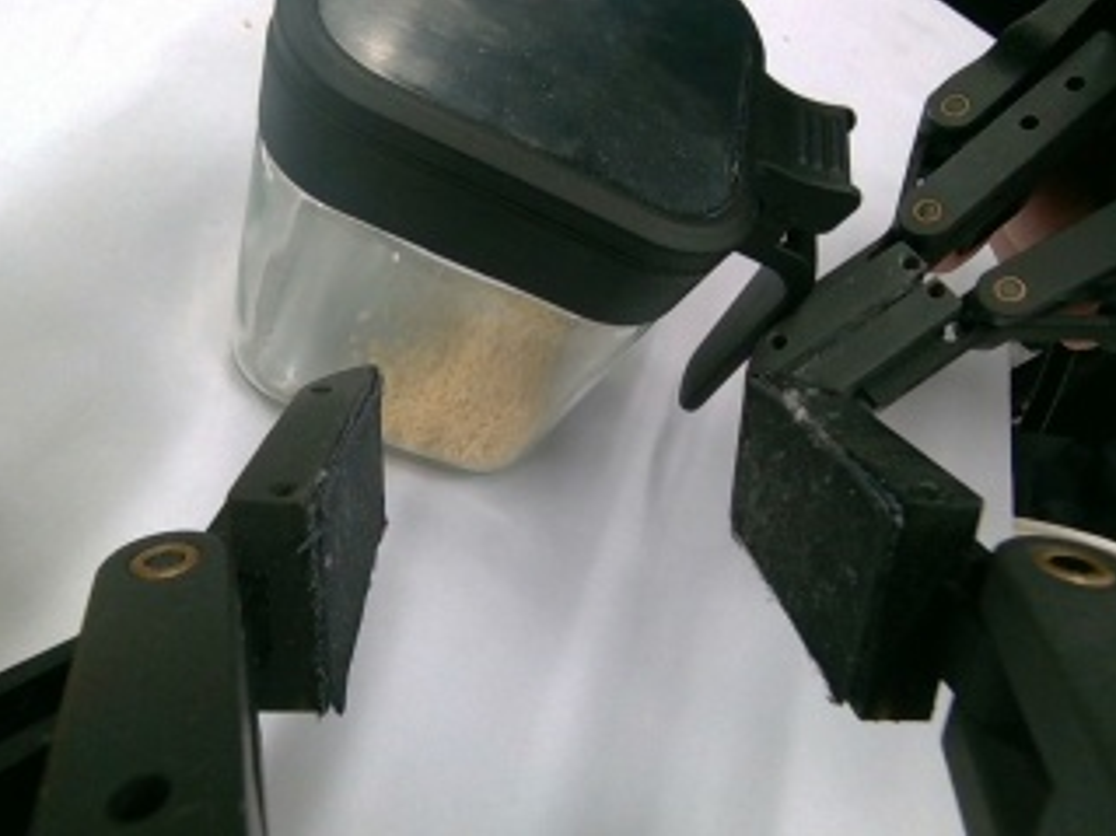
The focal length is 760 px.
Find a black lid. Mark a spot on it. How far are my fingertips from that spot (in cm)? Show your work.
Where the fingertips would meet: pixel (554, 429), depth ≈ 11.2 cm
Black lid: pixel (516, 127), depth ≈ 11.0 cm
Forward = object depth − fingertip depth = 11.0 − 11.2 = -0.2 cm
Right of the fingertips ≈ -0.6 cm
Down from the fingertips ≈ -4.4 cm
Straight-line distance = √(forward² + right² + down²) = √((-0.2)² + (-0.6)² + (-4.4)²) = 4.4 cm
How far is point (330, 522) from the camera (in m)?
0.080
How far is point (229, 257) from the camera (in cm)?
17.9
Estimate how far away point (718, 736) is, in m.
0.169
